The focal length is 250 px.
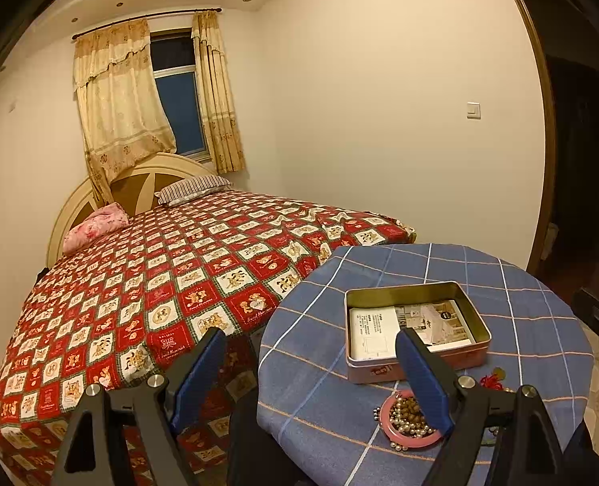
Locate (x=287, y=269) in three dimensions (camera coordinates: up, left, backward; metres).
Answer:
(-0.062, 0.028, -0.580)

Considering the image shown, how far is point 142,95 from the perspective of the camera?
1587 millimetres

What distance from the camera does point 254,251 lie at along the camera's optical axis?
67.6 cm

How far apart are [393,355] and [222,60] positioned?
2741 mm

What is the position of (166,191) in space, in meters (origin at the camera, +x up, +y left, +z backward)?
(0.431, 1.066, -1.746)

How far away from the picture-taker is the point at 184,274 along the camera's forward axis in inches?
24.39

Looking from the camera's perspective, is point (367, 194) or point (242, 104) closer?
point (367, 194)

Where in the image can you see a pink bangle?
(392, 428)

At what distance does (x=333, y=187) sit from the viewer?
215.4cm

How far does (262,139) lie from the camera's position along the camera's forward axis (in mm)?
2507

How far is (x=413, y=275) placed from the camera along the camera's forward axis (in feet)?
1.563

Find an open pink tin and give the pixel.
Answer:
(417, 331)

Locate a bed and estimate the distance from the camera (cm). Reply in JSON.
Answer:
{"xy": [147, 291], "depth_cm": 57.4}

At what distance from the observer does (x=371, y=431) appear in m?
0.201

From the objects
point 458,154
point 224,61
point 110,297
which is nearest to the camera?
point 110,297

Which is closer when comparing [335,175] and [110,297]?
[110,297]

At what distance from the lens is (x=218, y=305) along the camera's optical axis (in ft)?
1.590

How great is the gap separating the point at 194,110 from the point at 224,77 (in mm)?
453

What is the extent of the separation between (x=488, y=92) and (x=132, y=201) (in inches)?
106.45

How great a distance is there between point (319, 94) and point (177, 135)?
53.57 inches
